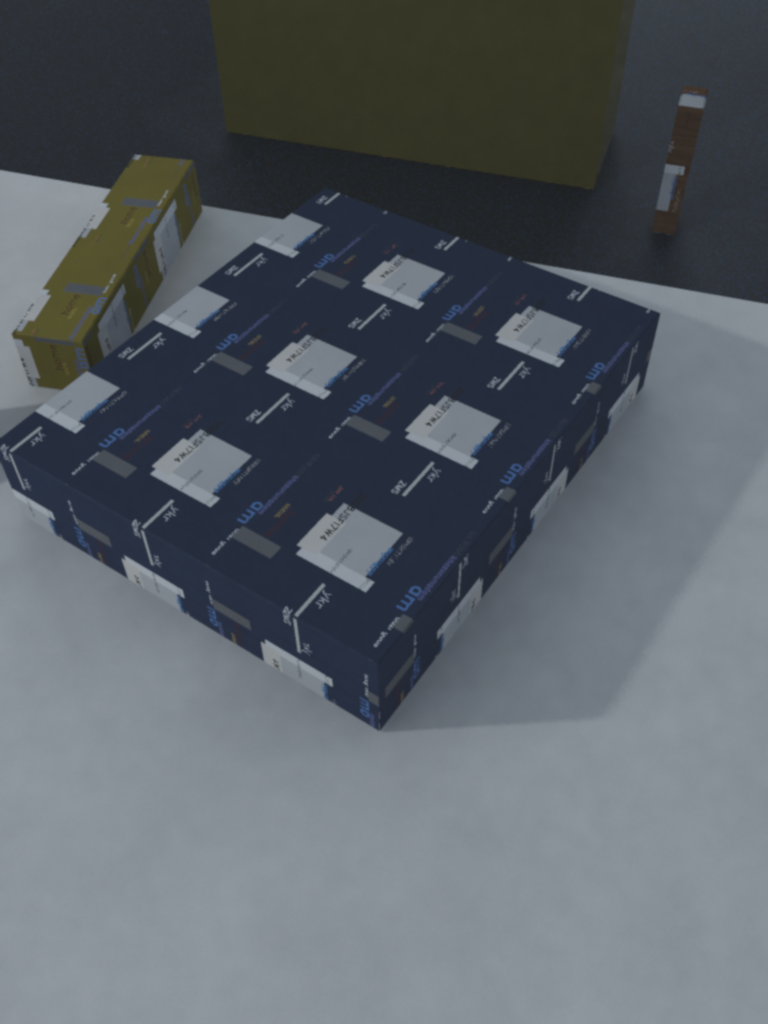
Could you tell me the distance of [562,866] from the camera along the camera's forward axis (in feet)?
1.344

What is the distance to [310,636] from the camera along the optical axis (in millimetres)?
428

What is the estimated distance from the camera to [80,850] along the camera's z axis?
417mm

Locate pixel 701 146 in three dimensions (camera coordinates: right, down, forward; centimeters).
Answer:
(72.1, -83.0, 233.5)

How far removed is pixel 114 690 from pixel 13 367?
24.3 cm

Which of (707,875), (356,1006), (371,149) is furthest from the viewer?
(371,149)

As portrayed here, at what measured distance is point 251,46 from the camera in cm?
222.2

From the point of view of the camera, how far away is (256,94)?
2.303 m

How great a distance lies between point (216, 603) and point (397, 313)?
0.193 metres

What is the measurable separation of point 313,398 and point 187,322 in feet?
0.305

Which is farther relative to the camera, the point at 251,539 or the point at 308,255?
the point at 308,255

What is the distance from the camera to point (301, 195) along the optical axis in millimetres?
2225

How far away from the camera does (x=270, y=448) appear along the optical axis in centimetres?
48.9

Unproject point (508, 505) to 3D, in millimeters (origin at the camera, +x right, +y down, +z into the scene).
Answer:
(57, -3, 467)

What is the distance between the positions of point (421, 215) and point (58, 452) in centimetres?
179.8

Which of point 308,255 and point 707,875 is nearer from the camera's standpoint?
point 707,875

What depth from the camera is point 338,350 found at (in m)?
0.535

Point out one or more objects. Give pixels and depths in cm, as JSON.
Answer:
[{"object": "box", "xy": [110, 272], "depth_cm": 60.6}]
